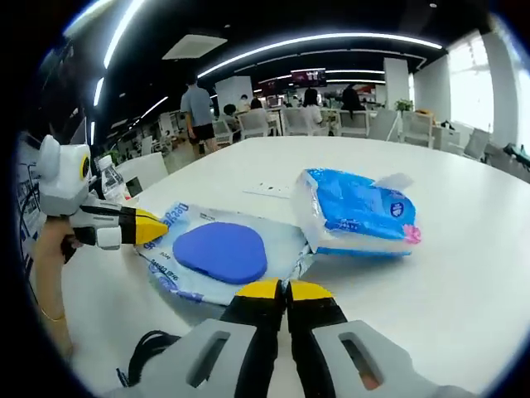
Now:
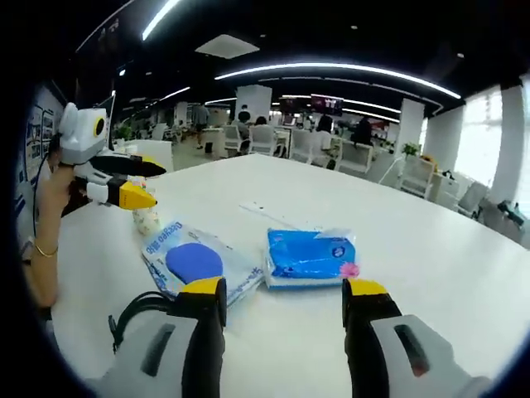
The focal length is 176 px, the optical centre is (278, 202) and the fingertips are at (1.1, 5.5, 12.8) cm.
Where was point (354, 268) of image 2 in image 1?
[415, 231]
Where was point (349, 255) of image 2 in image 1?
[408, 215]
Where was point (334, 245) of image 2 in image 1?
[392, 199]
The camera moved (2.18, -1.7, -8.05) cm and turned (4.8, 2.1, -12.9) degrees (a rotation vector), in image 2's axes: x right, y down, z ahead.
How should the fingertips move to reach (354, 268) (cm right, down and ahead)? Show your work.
Match in image 1: (415, 231)
Lens distortion: too large to triangulate
Depth by eye ≈ 23.3 cm
Right of the camera ≈ 11.2 cm
Down from the camera ≈ 9.7 cm
From the fingertips = (right, down, depth) - fingertips = (11.2, 9.7, 23.3) - (1.1, 5.5, 12.8) = (10.1, 4.2, 10.5) cm
Between the fingers? no
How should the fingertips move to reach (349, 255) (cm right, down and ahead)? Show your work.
Match in image 1: (408, 215)
Lens distortion: too large to triangulate
Depth by eye ≈ 24.3 cm
Right of the camera ≈ 10.6 cm
Down from the camera ≈ 8.0 cm
From the fingertips = (right, down, depth) - fingertips = (10.6, 8.0, 24.3) - (1.1, 5.5, 12.8) = (9.5, 2.5, 11.5) cm
Between the fingers? no
